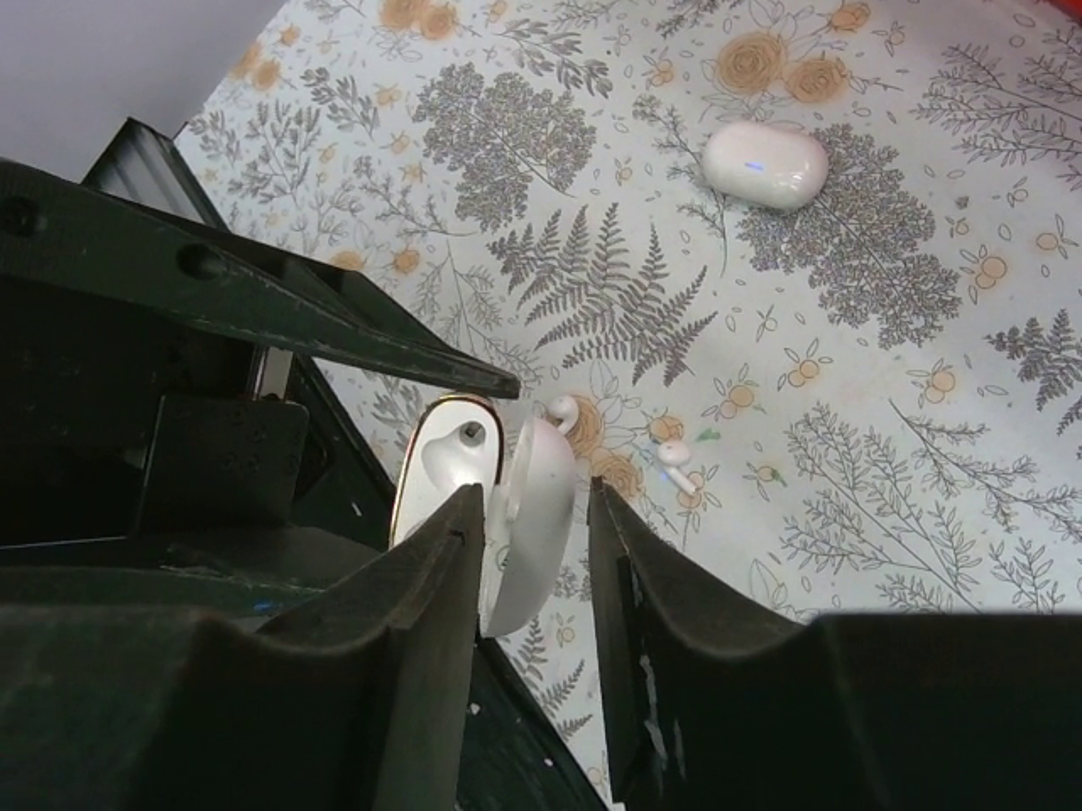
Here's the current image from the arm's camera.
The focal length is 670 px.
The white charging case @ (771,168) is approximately 40mm in width.
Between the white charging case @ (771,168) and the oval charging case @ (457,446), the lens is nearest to the oval charging case.
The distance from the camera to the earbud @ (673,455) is 355mm.
